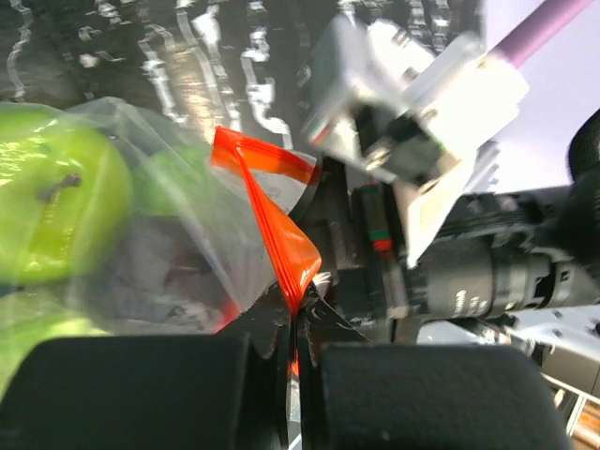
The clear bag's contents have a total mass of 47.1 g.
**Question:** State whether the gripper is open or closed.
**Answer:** Closed, pinching something

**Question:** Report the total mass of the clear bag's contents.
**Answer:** The clear bag's contents have a total mass of 47.1 g.

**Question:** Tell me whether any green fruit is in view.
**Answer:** Yes, there is green fruit in view.

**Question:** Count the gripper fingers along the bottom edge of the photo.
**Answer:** There are two gripper fingers.

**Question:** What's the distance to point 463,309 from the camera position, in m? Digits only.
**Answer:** 0.159

